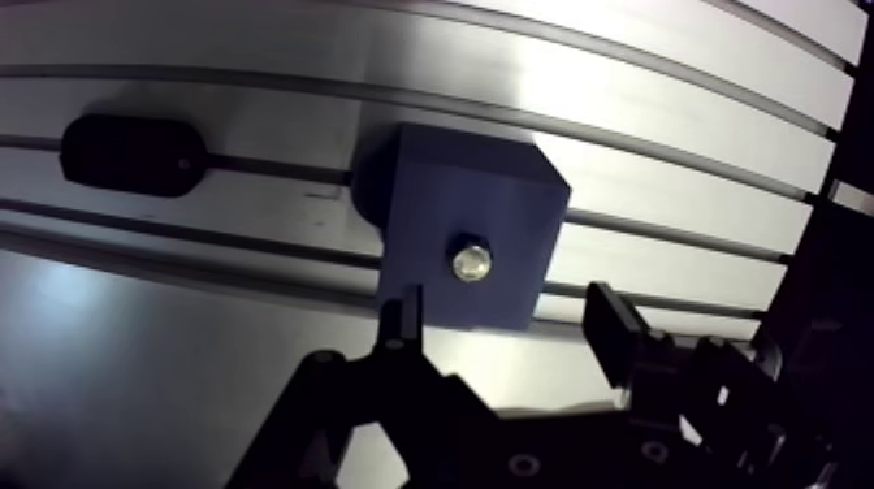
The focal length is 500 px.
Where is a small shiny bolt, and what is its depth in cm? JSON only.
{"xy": [471, 260], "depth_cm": 21.0}
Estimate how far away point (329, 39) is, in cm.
23.9
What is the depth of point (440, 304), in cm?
22.8
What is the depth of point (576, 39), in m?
0.24
